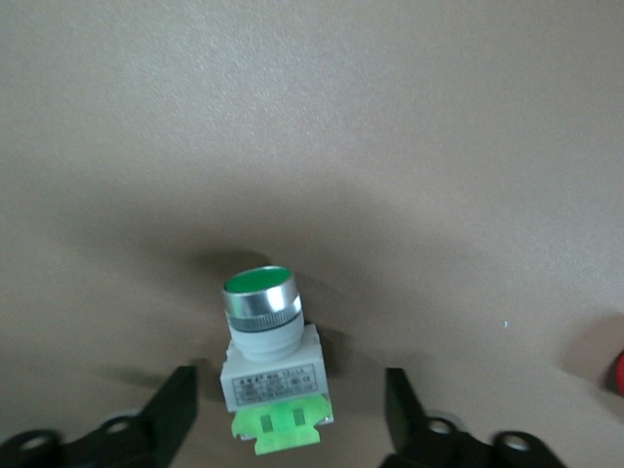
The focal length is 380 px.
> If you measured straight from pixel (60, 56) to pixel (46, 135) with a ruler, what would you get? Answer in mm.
28mm.
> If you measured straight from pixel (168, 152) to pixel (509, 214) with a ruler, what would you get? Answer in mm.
139mm.
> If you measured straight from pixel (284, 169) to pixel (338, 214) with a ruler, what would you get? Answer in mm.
28mm.
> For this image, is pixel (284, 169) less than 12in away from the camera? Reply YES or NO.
YES.
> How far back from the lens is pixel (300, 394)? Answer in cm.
13.4cm.
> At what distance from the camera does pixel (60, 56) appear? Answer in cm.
12.8cm.
